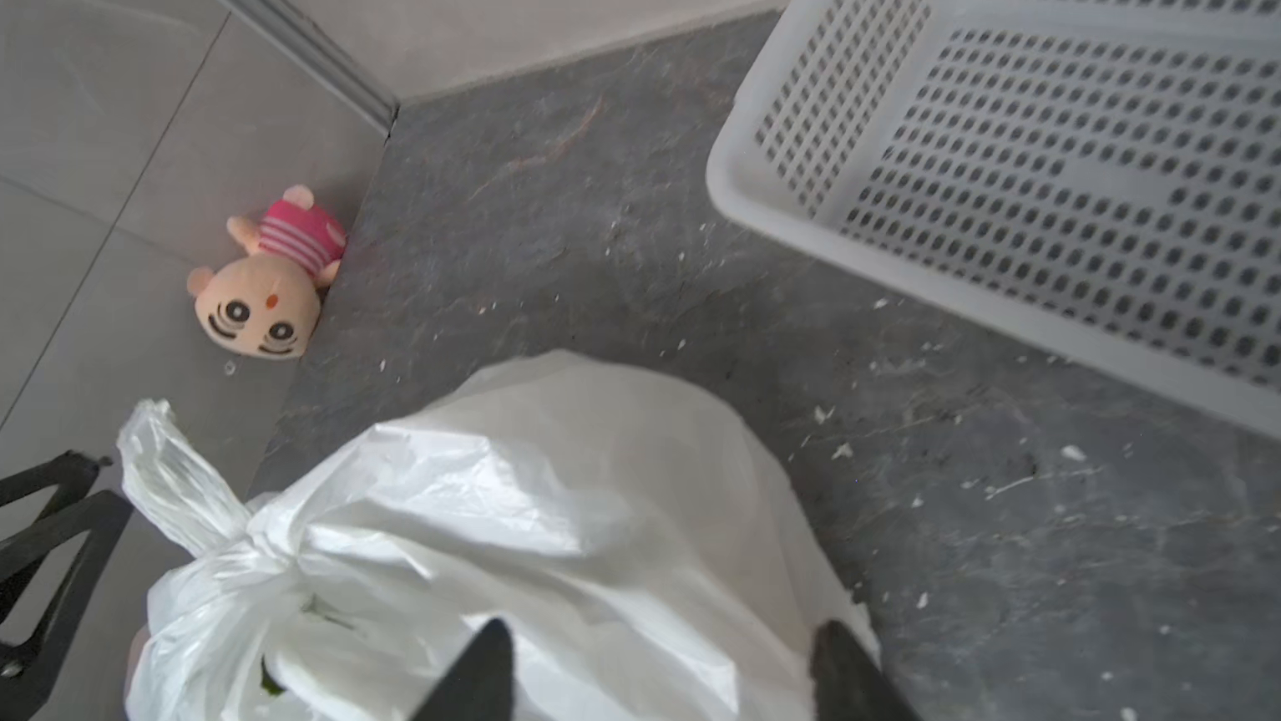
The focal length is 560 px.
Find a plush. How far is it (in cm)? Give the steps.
Pixel: (256, 299)
Edge pixels: (232, 349), (298, 185)
Size in the image = √((298 − 232)² + (349 − 185)²) = 177 px
Real size ≈ 18.6 cm
Depth = focal length × real size / size in the image = 560 × 18.6 / 177 = 58.8 cm
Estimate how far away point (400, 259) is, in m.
0.611
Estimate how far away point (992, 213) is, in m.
0.328
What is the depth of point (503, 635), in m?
0.091
